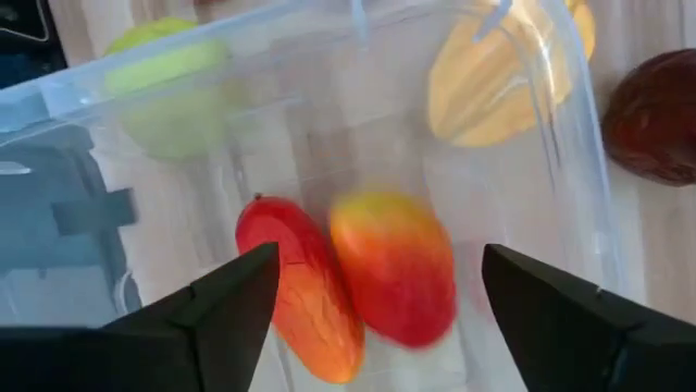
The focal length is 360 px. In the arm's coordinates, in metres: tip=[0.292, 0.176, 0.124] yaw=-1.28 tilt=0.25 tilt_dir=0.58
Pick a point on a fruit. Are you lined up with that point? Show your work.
Fruit: pixel (389, 239)
Spot straight below the gripper: (379, 215)
Error right in the picture ≈ 0.005 m
Error up in the picture ≈ -0.012 m
Picture right, in the arm's axes = (cos(yaw), sin(yaw)) = (cos(-1.28), sin(-1.28)) = (0.287, -0.958)
Picture up, in the arm's axes = (-sin(yaw), cos(yaw)) = (0.958, 0.287)
Move = error right × picture right + error up × picture up = 0.005 × (0.287, -0.958) + (-0.012) × (0.958, 0.287) = (-0.010, -0.008) m
Goal = tip + move = (0.292, 0.176) + (-0.010, -0.008) = (0.282, 0.168) m
Length of the move = √((-0.010)² + (-0.008)²) = 0.013 m
Lined up (within 0.02 m)? 0.013 < 0.02, so yes
